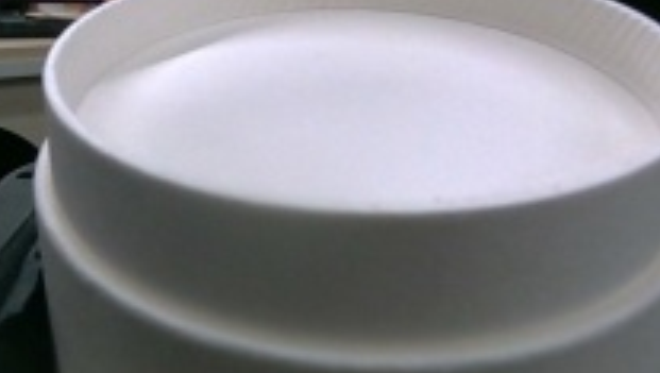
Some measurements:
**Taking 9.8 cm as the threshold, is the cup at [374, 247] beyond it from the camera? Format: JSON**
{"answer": false}

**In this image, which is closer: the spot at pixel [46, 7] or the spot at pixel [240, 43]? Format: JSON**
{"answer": "spot at pixel [240, 43]"}

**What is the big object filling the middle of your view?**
A round white container.

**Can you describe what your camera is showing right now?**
A close-up of a round white container with a raised rim and a ledge around its outside, with a blurry, mostly dark background at the left.

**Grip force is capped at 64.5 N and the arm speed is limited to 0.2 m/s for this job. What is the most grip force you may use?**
64.5 N

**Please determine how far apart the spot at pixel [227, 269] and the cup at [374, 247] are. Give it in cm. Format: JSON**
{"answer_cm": 1.1}

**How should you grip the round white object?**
Gently, by its rim or sides.

